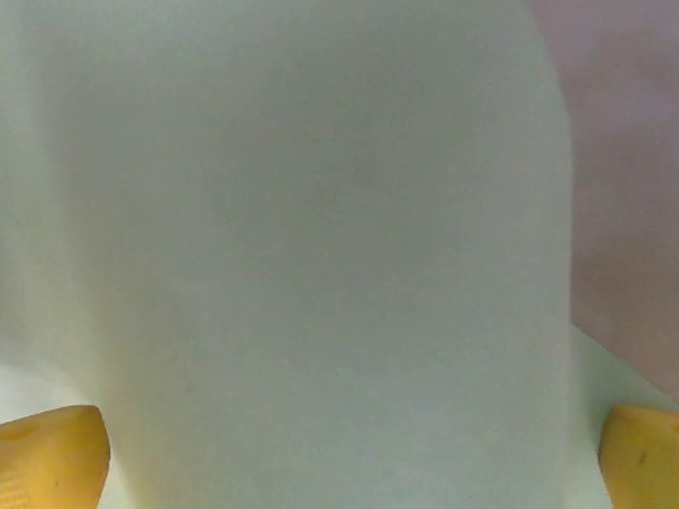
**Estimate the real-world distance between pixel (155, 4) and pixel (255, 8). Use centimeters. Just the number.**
1.7

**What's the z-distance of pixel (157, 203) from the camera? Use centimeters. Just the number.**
9.8

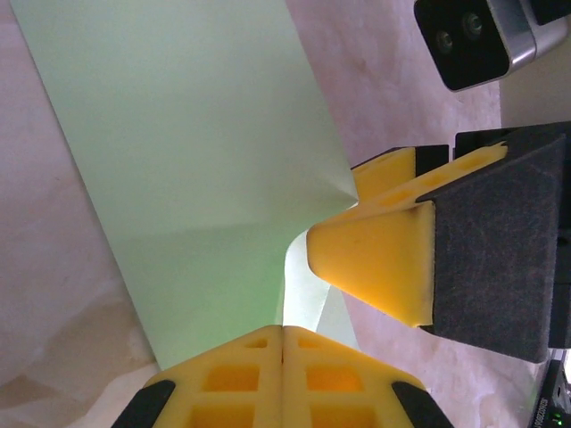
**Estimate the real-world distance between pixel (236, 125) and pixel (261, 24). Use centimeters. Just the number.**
5.9

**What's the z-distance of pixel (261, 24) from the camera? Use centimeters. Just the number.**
17.2

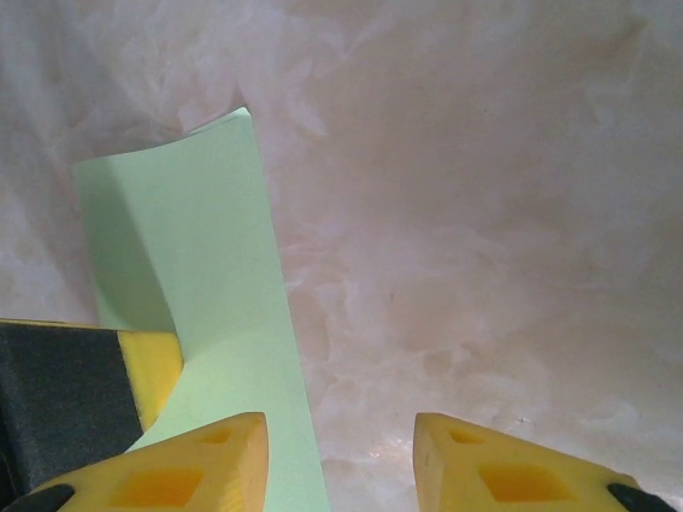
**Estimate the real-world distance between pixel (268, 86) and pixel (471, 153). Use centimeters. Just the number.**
7.5

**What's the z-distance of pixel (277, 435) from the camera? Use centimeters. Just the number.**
18.0

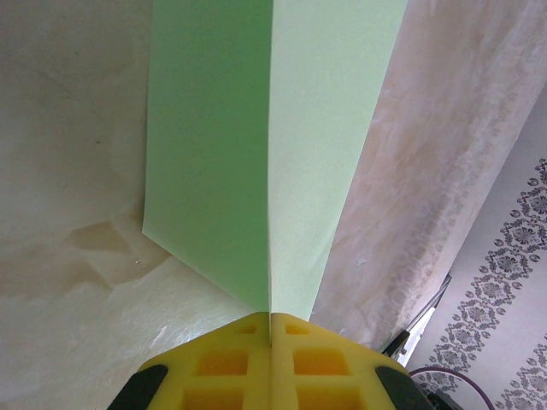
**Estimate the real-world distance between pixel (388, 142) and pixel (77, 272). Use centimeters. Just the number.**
14.8

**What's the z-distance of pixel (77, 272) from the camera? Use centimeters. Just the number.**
7.7

